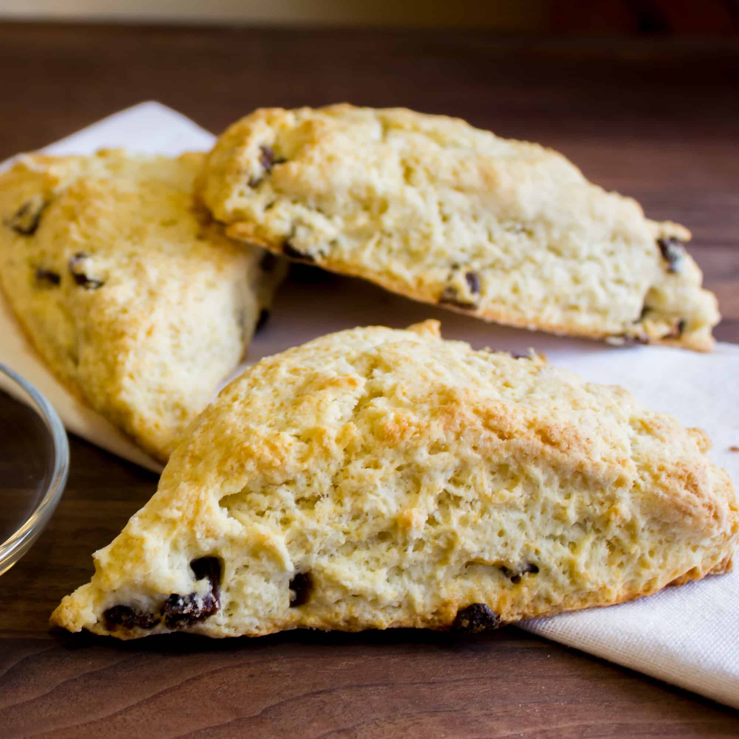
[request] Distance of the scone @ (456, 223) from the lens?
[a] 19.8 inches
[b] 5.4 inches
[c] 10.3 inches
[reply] c
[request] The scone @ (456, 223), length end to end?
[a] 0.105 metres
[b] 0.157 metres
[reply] a
